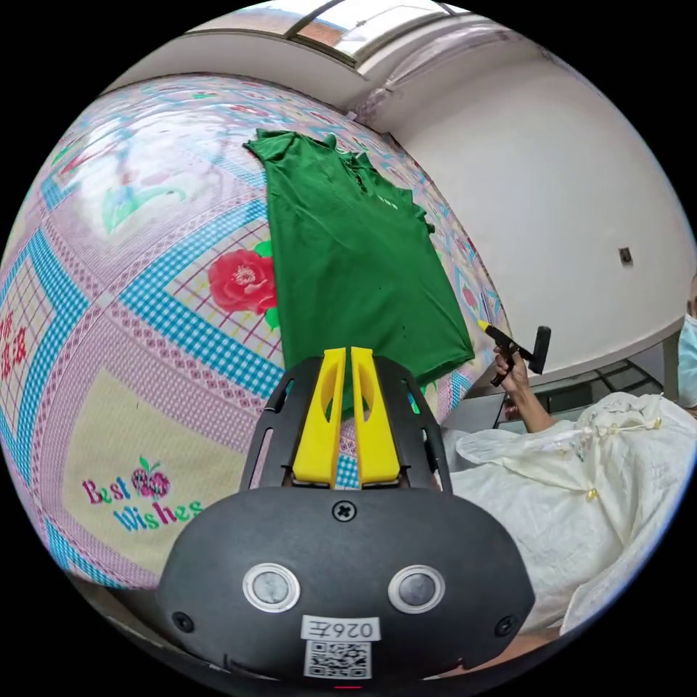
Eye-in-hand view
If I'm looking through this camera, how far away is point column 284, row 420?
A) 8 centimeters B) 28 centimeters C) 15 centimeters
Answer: A)
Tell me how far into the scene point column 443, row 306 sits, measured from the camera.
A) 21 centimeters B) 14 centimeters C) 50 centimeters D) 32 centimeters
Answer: C)
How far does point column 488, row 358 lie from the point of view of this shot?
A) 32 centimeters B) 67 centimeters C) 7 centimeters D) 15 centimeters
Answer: B)
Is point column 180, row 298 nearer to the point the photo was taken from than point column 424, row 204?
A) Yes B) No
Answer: A)
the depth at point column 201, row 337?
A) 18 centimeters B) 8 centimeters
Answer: A)
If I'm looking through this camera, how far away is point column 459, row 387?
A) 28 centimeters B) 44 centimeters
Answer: B)
